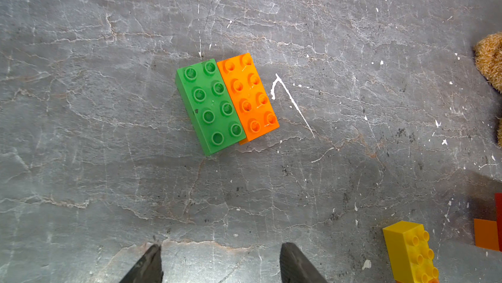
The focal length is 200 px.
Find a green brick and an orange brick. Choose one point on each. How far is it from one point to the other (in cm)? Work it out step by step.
Green brick: at (202, 89), depth ≈ 14.4 cm
Orange brick: at (250, 99), depth ≈ 16.0 cm
Gap across the image ≈ 3.7 cm
Depth gap = 16.0 - 14.4 = 1.6 cm
Total distance = √(gap across the image² + depth gap²) = √(3.7² + 1.6²) = 4.0 cm
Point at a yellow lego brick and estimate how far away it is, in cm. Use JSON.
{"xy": [411, 256], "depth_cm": 18.7}
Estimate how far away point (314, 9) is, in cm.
22.2
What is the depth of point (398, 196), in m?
0.220
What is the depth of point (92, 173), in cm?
13.7
